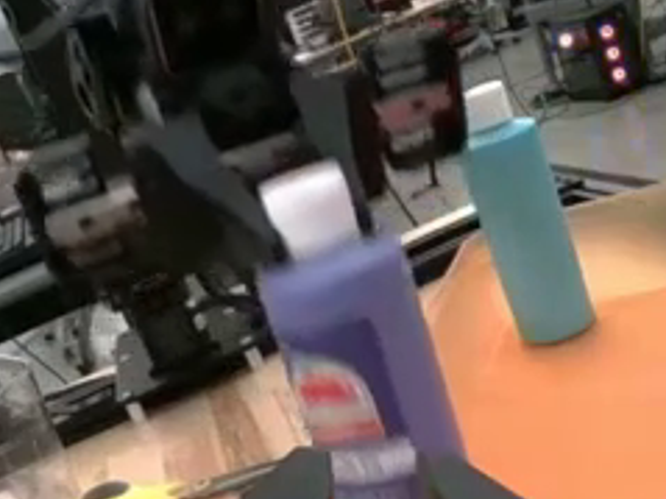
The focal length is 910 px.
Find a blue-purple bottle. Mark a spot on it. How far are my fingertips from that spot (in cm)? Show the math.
Where the fingertips would meet: pixel (378, 489), depth ≈ 10.9 cm
Blue-purple bottle: pixel (341, 302), depth ≈ 27.7 cm
Forward = object depth - fingertip depth = 27.7 - 10.9 = 16.8 cm
Right of the fingertips ≈ 0.5 cm
Down from the fingertips ≈ -2.8 cm
Total distance = √(forward² + right² + down²) = √(16.8² + 0.5² + (-2.8)²) = 17.0 cm
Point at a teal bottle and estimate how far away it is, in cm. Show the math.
Position in the image: (508, 177)
Opposite edges: (480, 89), (563, 337)
Size in the image = √((563 - 480)² + (337 - 89)²) = 262 px
True size ≈ 16.3 cm
Depth = focal length · true size / size in the image = 910 · 16.3 / 262 = 56.6 cm
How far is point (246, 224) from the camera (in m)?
0.303
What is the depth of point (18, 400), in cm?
64.7
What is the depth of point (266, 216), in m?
0.300
